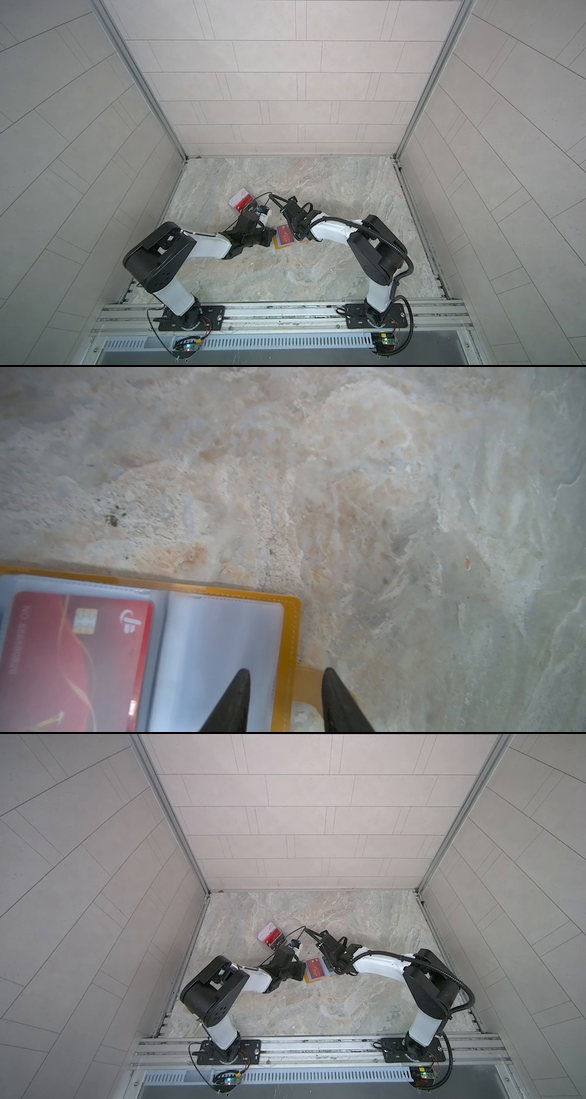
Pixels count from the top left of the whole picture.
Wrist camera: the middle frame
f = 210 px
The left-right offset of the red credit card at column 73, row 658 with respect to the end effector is 0.094 m left.
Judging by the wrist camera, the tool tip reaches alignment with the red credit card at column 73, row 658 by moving up.
